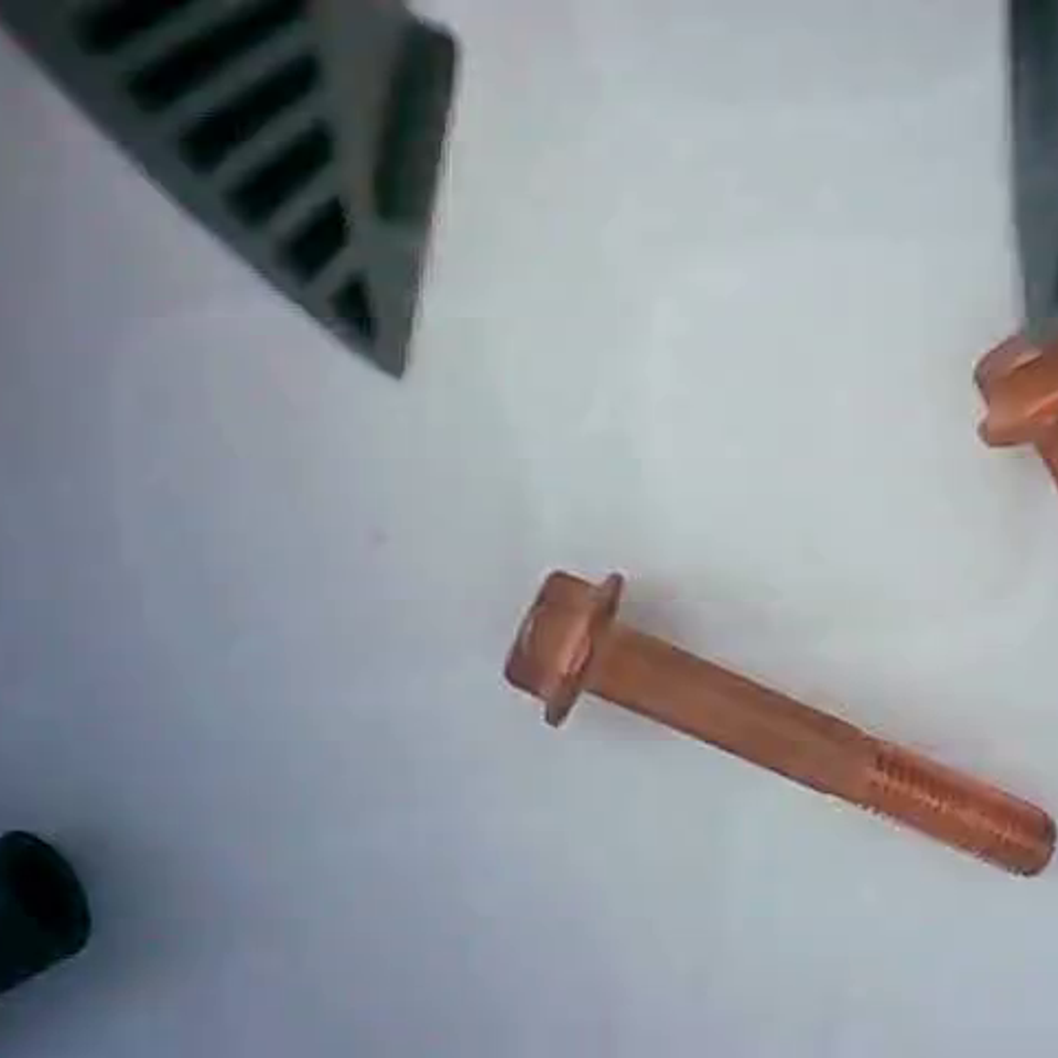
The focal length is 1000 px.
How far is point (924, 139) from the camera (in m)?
0.289
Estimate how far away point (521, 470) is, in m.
0.275
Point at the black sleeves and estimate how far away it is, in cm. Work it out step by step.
Location: (12, 913)
Edges: (29, 834), (29, 979)
Span in pixels = 979 - 834 = 145 px
Actual span ≈ 3.4 cm
Depth = focal length × actual span / span in pixels = 1000 × 3.4 / 145 = 23.4 cm
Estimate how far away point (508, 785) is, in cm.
26.1
